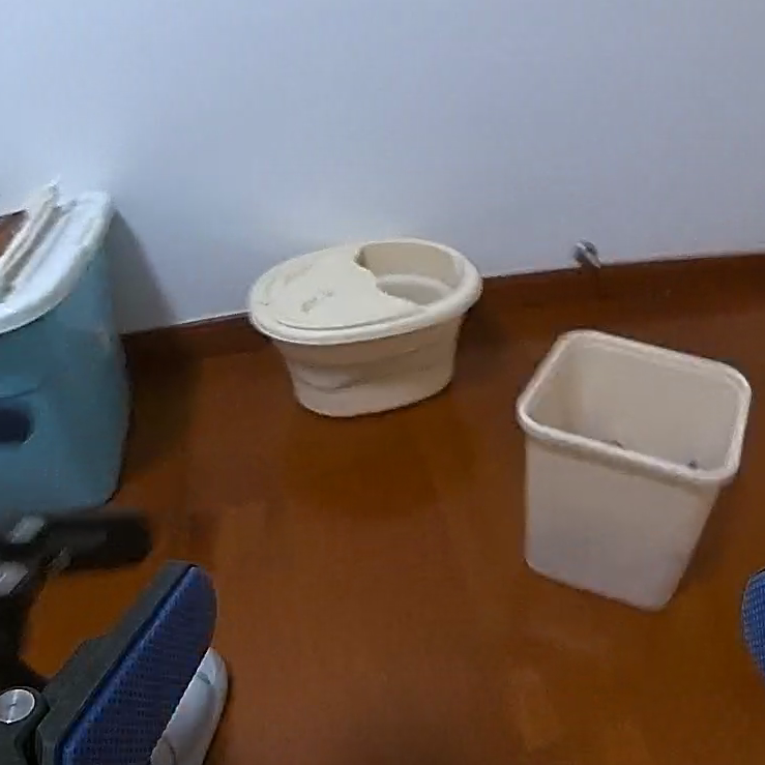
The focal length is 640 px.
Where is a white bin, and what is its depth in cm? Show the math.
Position in the image: (630, 428)
Opposite edges: (588, 589), (651, 346)
Apparent span = sqrt((651 - 588)**2 + (589 - 346)**2) = 251 px
True span ~ 31.2 cm
Depth = focal length * true span / apparent span = 640 * 31.2 / 251 = 79.6 cm
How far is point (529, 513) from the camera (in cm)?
74.6
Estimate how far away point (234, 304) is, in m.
1.18
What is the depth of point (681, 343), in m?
1.25
